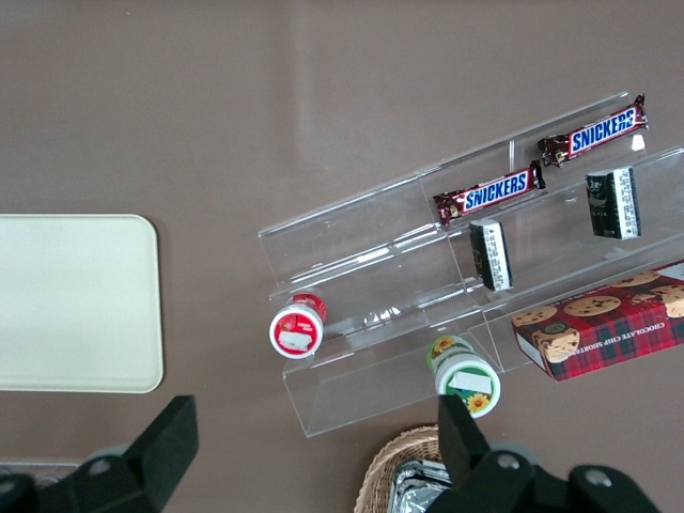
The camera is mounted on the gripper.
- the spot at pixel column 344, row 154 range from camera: 0.56 metres
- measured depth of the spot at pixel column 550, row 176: 0.55 metres
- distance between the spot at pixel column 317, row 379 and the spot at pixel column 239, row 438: 0.16 metres
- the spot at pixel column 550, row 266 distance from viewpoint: 0.57 metres
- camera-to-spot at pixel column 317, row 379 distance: 0.57 metres
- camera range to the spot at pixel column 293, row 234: 0.58 metres
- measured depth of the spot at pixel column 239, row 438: 0.62 metres
